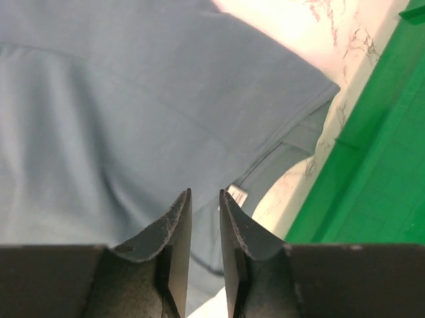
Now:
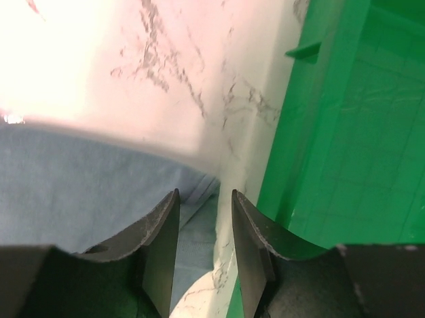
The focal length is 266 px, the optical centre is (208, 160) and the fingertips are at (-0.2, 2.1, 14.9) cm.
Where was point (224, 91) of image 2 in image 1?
[351, 32]
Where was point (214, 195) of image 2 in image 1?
[329, 101]
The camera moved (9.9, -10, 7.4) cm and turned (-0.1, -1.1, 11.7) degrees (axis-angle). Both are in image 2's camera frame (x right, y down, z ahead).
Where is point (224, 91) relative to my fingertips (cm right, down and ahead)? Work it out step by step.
In image 1: (351, 32)
Lens distortion: small
Corrected for the turn = (351, 32) rotated by (0.1, 1.1, -11.7) degrees = (328, 3)
Parallax in x = 328 - 224 = 104 px
Pixels from centre = 328 - 208 = 120 px
Depth = (focal length · move right - pixels from centre · move ahead) / parallax = (266 · 9.9 - 120 · 7.4) / 104 = (2633.4 - 888) / 104 = 1745.4 / 104 = 16.8 cm
Right of the camera = (x - centre x) · depth / focal length = (224 - 208) · 16.8 / 266 = 1.0 cm
Down from the camera = (y - centre y) · depth / focal length = (91 - 160) · 16.8 / 266 = -4.4 cm
Offset = (right, down, depth) - fingertips = (1.0, -4.4, 16.8) - (-0.2, 2.1, 14.9) = (1.2, -6.5, 1.9) cm
Between the fingers? no
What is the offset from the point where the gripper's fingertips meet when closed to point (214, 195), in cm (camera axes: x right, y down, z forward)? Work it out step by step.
In image 1: (329, 101)
Lens distortion: small
Corrected for the turn = (329, 101) rotated by (0.1, 1.1, -11.7) degrees = (321, 76)
Parallax in y = 76 - 195 = -119 px
Pixels from centre = 76 - 160 = -84 px
Depth = (focal length · move down - pixels from centre · move ahead) / parallax = (266 · (-10) - (-84) · 7.4) / (-119) = (-2660 - (-621.6)) / (-119) = -2038.4 / (-119) = 17.1 cm
Right of the camera = (x - centre x) · depth / focal length = (214 - 208) · 17.1 / 266 = 0.4 cm
Down from the camera = (y - centre y) · depth / focal length = (195 - 160) · 17.1 / 266 = 2.2 cm
Offset = (right, down, depth) - fingertips = (0.4, 2.2, 17.1) - (-0.2, 2.1, 14.9) = (0.6, 0.1, 2.2) cm
Between the fingers? maybe
